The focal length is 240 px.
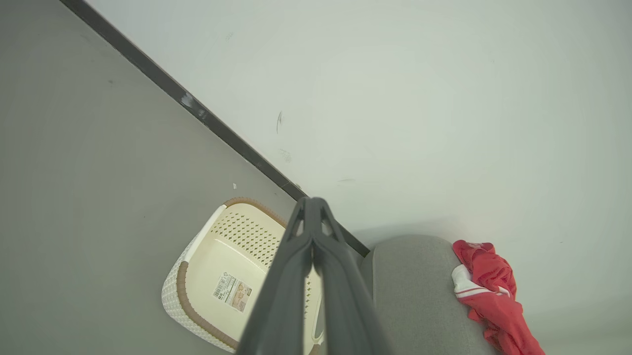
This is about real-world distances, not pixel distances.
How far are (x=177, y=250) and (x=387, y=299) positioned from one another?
52.6 centimetres

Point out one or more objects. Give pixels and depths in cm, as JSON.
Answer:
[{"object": "seat", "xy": [414, 291], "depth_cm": 61.1}, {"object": "clothing", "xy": [489, 291], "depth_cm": 53.4}]

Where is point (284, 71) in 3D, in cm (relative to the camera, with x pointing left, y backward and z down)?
(6.9, -54.1, -22.1)

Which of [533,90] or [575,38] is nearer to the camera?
[575,38]

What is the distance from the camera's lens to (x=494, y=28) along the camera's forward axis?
1.370ft

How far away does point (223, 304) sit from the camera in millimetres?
477

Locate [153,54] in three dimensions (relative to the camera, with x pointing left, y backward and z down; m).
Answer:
(0.382, -0.564, -0.277)

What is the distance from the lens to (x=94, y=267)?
1.204ft

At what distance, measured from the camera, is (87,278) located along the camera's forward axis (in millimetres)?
355

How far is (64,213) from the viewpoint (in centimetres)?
36.9

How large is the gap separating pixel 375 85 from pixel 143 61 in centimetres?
54.9

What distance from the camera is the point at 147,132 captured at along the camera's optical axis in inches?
21.07

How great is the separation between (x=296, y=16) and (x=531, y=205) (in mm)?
753

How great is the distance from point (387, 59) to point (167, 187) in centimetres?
52.4

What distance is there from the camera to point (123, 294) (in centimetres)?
38.0

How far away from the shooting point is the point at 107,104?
19.46 inches

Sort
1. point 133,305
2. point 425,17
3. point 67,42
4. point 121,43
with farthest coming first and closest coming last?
point 121,43
point 67,42
point 425,17
point 133,305

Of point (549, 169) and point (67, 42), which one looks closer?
point (67, 42)
